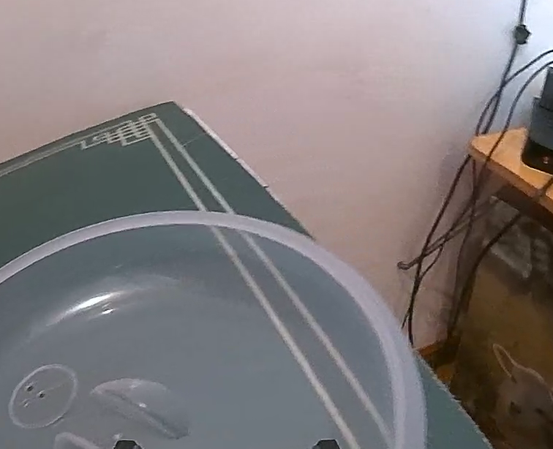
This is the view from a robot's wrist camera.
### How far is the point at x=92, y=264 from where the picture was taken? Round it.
Estimated at 22 centimeters.

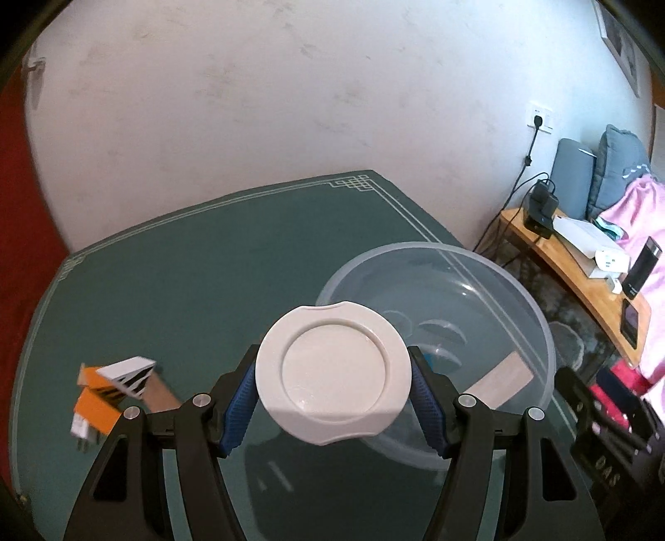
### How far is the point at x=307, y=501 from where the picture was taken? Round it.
Estimated at 13 centimeters.

